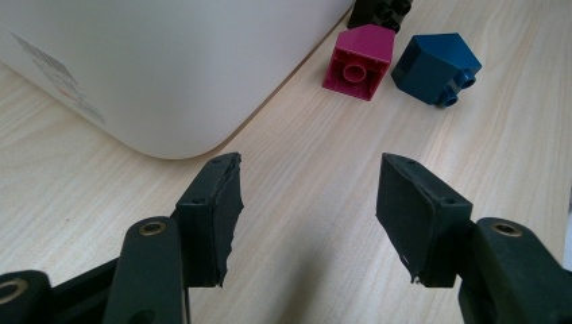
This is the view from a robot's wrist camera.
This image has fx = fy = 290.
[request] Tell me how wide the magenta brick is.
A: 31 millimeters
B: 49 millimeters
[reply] A: 31 millimeters
